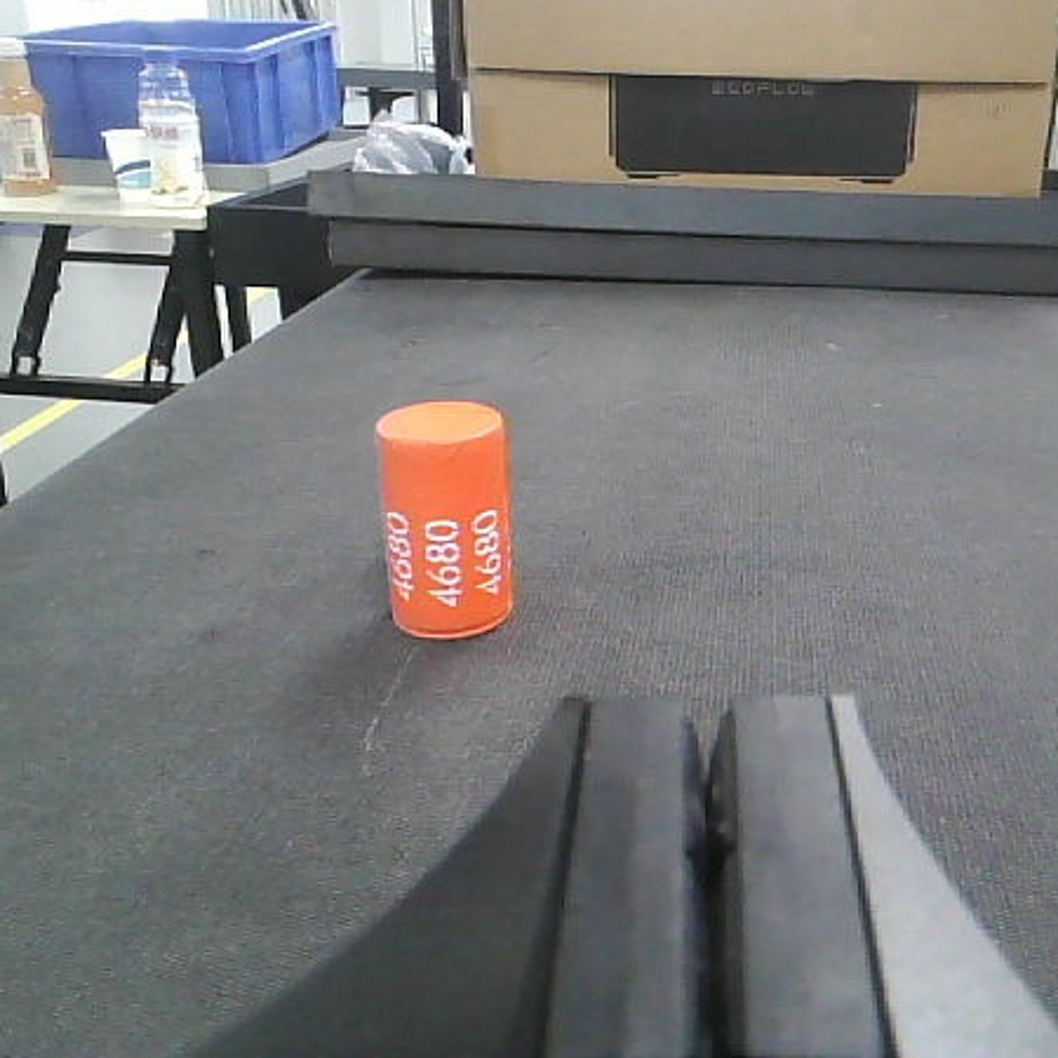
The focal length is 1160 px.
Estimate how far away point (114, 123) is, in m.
1.527
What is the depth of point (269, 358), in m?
0.781
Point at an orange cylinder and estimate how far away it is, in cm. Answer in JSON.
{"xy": [440, 518], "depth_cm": 41.6}
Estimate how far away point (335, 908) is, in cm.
30.9
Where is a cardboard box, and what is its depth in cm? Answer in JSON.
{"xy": [760, 48], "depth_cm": 90.7}
